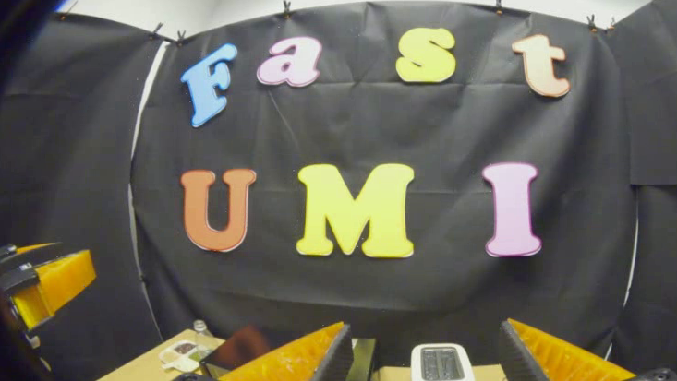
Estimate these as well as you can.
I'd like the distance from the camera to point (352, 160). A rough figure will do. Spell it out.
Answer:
Eight hundred sixty-one millimetres.
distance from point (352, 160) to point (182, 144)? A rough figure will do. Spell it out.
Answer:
Six hundred fifty-two millimetres.
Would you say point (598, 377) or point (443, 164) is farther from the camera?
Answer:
Point (443, 164).
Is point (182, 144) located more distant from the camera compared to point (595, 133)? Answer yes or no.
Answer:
Yes.
